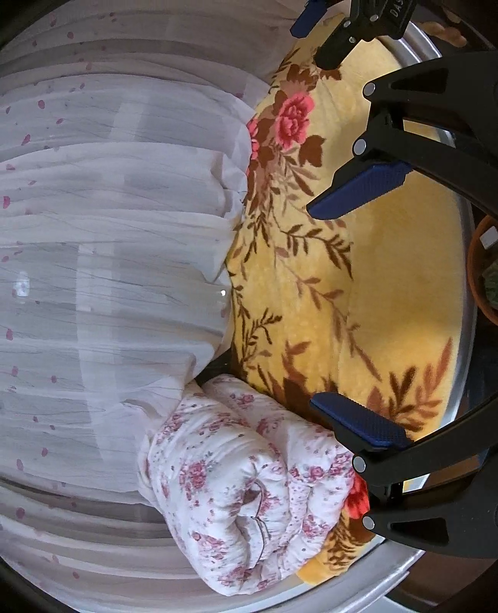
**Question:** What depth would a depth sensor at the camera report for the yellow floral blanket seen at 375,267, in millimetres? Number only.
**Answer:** 311

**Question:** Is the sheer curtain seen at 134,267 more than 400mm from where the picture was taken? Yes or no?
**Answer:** Yes.

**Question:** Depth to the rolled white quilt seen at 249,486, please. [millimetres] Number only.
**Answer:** 276

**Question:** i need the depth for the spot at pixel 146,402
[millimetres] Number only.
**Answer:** 512

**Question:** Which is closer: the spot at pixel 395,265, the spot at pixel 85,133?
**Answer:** spot at pixel 395,265

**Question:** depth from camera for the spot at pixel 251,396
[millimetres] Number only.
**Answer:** 544

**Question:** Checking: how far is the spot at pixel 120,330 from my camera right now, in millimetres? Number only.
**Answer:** 557

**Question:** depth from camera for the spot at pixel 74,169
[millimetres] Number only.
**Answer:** 471

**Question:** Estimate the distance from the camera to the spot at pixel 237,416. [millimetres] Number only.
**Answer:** 440

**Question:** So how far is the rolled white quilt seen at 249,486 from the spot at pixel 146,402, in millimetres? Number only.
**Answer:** 349

